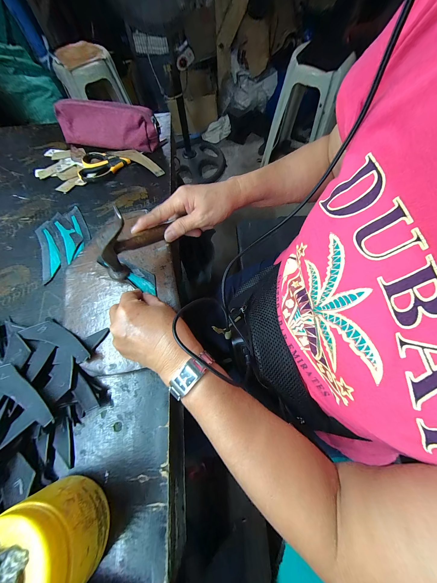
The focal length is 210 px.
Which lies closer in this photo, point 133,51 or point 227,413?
point 227,413

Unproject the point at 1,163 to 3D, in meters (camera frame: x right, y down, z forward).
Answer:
(-0.504, -0.297, 0.486)

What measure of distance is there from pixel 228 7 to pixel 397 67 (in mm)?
1645

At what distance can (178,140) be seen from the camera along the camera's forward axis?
1.514 m

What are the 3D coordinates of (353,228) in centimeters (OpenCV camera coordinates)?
(11.2, -5.2, 17.4)

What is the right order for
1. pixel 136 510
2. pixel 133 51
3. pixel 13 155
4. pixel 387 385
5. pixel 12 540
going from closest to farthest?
1. pixel 387 385
2. pixel 12 540
3. pixel 136 510
4. pixel 13 155
5. pixel 133 51

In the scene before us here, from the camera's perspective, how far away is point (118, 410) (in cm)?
27.8

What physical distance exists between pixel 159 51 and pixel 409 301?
2.181 meters

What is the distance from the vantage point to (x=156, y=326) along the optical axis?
22.6 cm

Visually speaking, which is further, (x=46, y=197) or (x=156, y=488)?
(x=46, y=197)

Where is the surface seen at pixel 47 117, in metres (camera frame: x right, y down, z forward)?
(-1.085, -1.104, 1.326)

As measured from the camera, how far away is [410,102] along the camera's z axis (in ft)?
0.463

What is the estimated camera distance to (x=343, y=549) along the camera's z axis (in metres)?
0.152

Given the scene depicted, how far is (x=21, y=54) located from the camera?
3.901 feet

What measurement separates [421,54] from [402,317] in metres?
0.176

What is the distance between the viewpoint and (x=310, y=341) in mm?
221

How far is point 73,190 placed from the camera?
43.6 centimetres

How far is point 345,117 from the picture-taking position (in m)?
0.230

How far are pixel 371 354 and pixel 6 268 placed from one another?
21.36 inches

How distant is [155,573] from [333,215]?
0.394 meters

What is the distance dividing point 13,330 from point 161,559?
339mm

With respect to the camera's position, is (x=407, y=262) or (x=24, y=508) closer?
(x=407, y=262)

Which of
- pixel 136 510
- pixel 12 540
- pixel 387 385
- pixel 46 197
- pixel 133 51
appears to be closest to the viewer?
pixel 387 385
